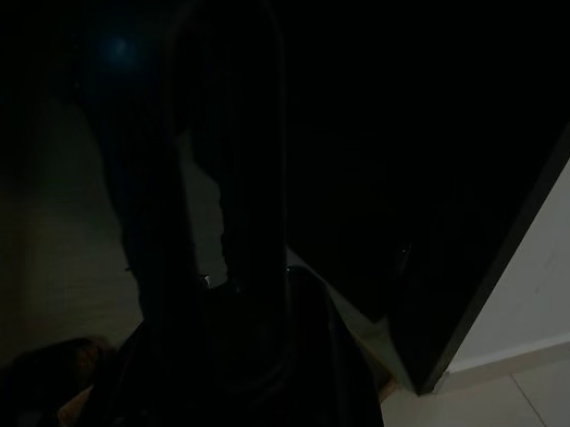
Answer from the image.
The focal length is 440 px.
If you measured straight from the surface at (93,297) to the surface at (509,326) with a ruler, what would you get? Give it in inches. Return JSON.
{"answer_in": 32.0}

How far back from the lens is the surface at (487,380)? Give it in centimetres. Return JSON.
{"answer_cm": 85.3}

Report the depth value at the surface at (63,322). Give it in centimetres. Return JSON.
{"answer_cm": 89.3}

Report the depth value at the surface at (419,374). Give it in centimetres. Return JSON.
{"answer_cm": 82.1}

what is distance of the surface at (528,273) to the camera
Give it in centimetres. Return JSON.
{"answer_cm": 63.2}

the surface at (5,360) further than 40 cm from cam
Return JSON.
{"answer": true}

